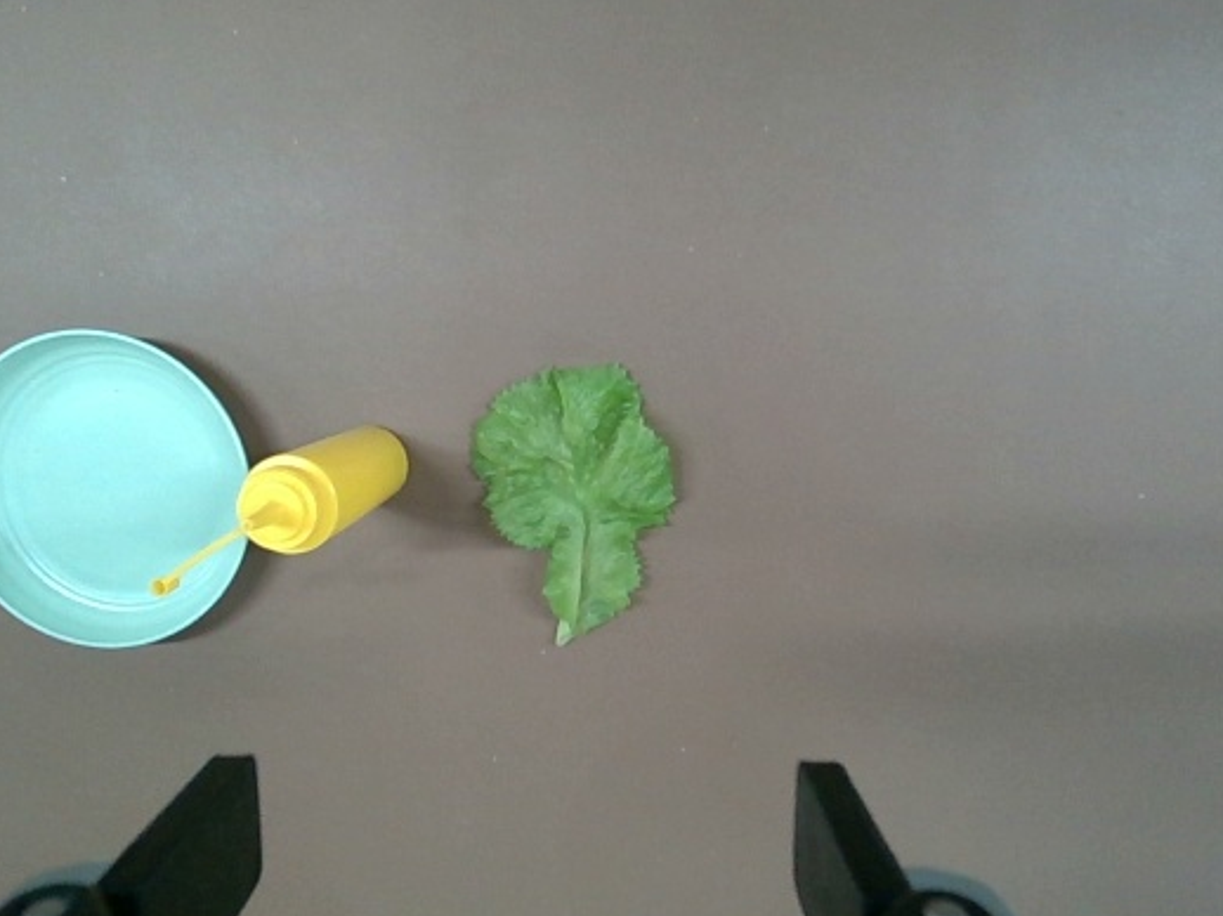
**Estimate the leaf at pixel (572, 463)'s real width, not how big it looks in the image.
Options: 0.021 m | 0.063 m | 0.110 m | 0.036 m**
0.110 m

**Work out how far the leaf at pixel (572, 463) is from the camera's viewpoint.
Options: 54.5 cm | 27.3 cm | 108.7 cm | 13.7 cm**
54.5 cm

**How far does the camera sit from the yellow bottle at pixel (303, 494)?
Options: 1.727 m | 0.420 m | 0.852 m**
0.420 m

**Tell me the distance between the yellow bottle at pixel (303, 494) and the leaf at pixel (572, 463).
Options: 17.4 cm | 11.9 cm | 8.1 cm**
17.4 cm

